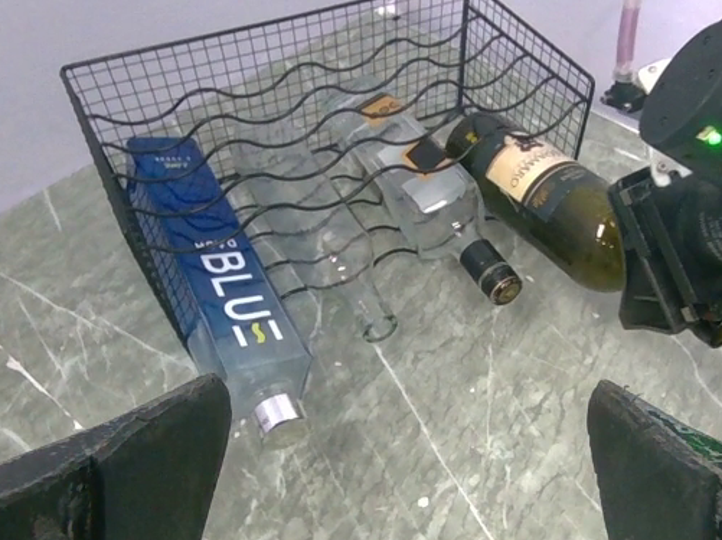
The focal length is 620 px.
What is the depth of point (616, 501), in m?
0.13
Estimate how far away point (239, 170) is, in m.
0.60
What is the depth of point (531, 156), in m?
0.49
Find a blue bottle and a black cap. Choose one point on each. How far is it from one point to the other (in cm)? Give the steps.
Blue bottle: pixel (237, 326), depth ≈ 41.4 cm
Black cap: pixel (482, 261), depth ≈ 48.8 cm
Offset in the image plane ≈ 17.6 cm
Depth offset = 48.8 − 41.4 = 7.4 cm
Total distance = √(offset in the image plane² + depth offset²) = √(17.6² + 7.4²) = 19.1 cm
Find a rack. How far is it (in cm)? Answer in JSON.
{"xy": [431, 38], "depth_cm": 80.7}
